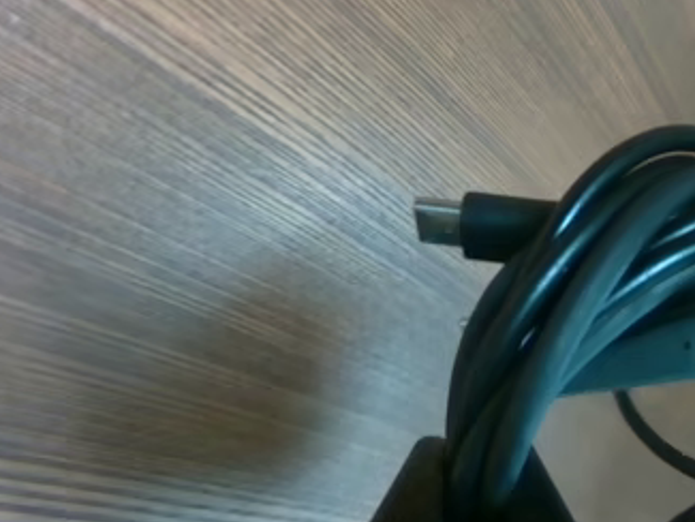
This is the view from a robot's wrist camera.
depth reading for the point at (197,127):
23.3 cm
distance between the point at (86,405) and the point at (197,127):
9.5 cm
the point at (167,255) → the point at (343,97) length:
8.4 cm
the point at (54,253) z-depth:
22.1 cm
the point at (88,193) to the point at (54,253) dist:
2.0 cm
